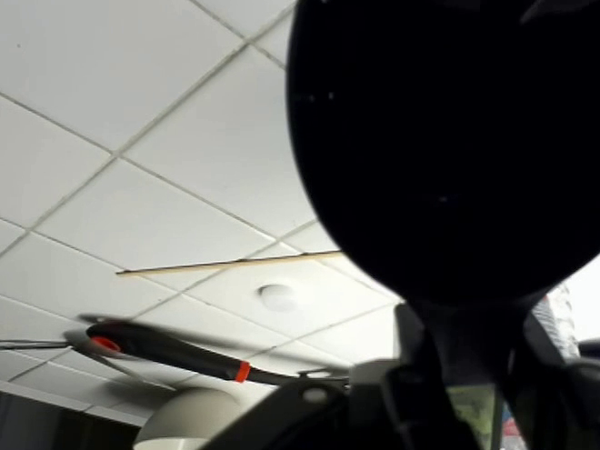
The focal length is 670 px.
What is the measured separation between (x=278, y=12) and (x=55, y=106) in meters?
0.128

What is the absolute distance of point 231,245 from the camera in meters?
0.438

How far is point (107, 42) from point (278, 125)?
0.085m

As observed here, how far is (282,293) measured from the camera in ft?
1.607

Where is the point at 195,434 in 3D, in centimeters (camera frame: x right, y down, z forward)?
(-9.9, 19.9, 63.0)

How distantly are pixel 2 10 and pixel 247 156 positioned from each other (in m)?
0.128

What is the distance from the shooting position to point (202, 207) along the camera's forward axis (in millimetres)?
400

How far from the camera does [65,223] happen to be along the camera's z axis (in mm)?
429

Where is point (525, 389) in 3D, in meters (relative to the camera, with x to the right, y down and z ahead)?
(0.049, 0.036, 0.140)

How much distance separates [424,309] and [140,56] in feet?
0.675

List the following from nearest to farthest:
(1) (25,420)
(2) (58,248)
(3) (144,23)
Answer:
(3) (144,23) → (2) (58,248) → (1) (25,420)

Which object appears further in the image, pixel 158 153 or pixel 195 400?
pixel 195 400

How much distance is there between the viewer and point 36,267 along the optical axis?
48.4 centimetres

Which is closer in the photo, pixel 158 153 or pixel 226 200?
pixel 158 153

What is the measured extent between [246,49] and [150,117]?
2.76 inches

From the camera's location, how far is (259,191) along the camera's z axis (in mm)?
383

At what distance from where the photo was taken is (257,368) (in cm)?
60.6

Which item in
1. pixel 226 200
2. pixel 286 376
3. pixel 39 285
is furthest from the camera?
pixel 286 376

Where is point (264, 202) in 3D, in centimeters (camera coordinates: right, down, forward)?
(-2.0, -1.3, 39.2)

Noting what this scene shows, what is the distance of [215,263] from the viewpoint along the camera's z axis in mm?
460

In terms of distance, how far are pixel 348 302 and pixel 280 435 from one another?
0.394 m

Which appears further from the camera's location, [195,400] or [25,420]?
[25,420]

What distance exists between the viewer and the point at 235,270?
0.467 meters
